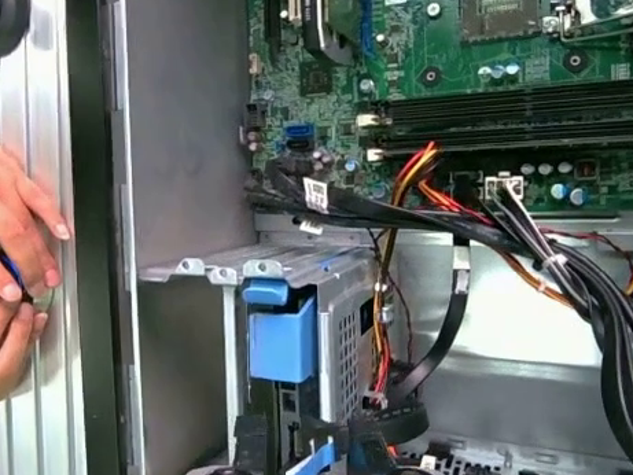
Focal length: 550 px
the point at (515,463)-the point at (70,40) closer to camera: the point at (70,40)
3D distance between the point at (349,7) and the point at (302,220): 0.119 metres
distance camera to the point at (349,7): 0.294 metres
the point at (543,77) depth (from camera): 0.299 metres
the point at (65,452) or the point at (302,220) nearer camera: the point at (302,220)
